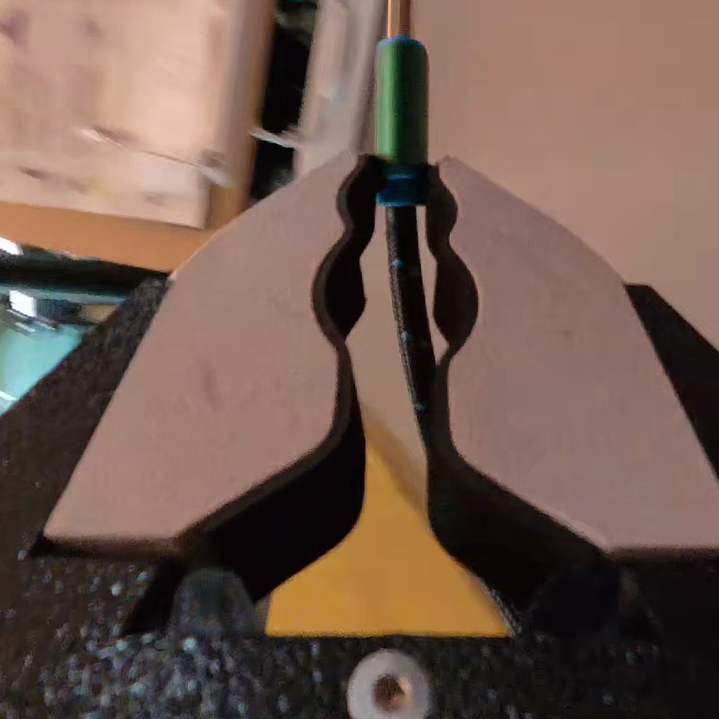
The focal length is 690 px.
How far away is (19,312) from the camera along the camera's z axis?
5.311 ft

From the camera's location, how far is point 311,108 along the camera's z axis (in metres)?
0.577

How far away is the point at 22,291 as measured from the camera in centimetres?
84.2

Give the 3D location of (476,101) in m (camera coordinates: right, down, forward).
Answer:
(0.057, -0.127, 0.310)

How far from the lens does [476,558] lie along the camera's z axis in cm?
7.9

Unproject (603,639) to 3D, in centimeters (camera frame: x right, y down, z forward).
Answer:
(2.0, 2.2, 6.1)

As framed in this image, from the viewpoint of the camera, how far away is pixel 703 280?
7.26 inches

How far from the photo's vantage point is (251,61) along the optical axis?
39.7cm

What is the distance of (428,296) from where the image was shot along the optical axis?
33.7 cm

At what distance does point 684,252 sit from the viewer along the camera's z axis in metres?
0.191

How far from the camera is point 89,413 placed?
79mm
